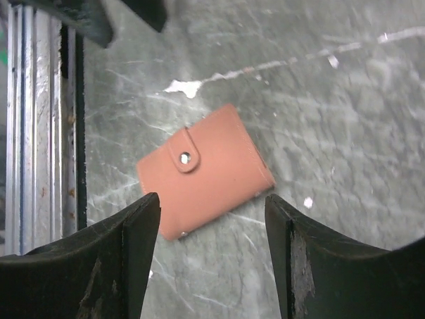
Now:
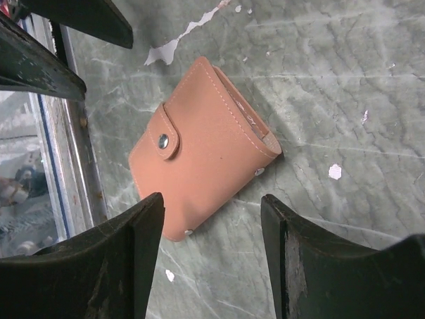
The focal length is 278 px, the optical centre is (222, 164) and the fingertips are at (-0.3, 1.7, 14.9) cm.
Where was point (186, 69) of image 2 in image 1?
[205, 106]
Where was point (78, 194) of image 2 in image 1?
[49, 187]
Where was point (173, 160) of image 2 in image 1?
[190, 174]
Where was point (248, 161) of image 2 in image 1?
[254, 185]
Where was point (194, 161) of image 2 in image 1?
[209, 178]
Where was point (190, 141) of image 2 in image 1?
[209, 162]
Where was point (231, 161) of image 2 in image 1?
[241, 183]
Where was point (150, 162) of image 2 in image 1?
[166, 172]
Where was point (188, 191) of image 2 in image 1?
[197, 200]
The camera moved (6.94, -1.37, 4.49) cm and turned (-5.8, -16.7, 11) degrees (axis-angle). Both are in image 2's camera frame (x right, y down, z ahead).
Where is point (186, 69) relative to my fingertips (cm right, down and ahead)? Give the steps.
In image 1: (205, 106)
Lens distortion: small
With the camera's turn undone = (205, 106) rotated by (5.8, 16.7, -11) degrees = (273, 71)
Disparity in x = 273 − 186 = 87 px
Pixels from centre = 273 − 222 = 51 px
Depth = (focal length × move right − pixels from centre × move ahead) ÷ disparity = (278 × 6.94 − 51 × 4.49) ÷ 87 = (1929.32 − 228.99) ÷ 87 = 1700.33 ÷ 87 = 19.5 cm
Right of the camera = (x − centre x) × depth ÷ focal length = (186 − 222) × 19.5 ÷ 278 = -2.5 cm
Down from the camera = (y − centre y) × depth ÷ focal length = (69 − 164) × 19.5 ÷ 278 = -6.7 cm
From the fingertips = (right, down, depth) − fingertips = (-2.5, -6.7, 19.5) − (-0.3, 1.7, 14.9) = (-2.2, -8.4, 4.6) cm
Between the fingers? no
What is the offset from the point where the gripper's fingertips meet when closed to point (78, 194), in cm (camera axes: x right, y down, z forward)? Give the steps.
In image 1: (49, 187)
Lens distortion: small
With the camera's turn undone = (49, 187) rotated by (5.8, 16.7, -11) degrees = (151, 179)
Disparity in x = 151 − 78 = 73 px
Pixels from centre = 151 − 222 = -71 px
Depth = (focal length × move right − pixels from centre × move ahead) ÷ disparity = (278 × 6.94 − (-71) × 4.49) ÷ 73 = (1929.32 − (-318.79)) ÷ 73 = 2248.11 ÷ 73 = 30.8 cm
Right of the camera ≈ -16.2 cm
Down from the camera ≈ 3.3 cm
From the fingertips = (right, down, depth) − fingertips = (-16.2, 3.3, 30.8) − (-0.3, 1.7, 14.9) = (-15.9, 1.6, 15.9) cm
Between the fingers? no
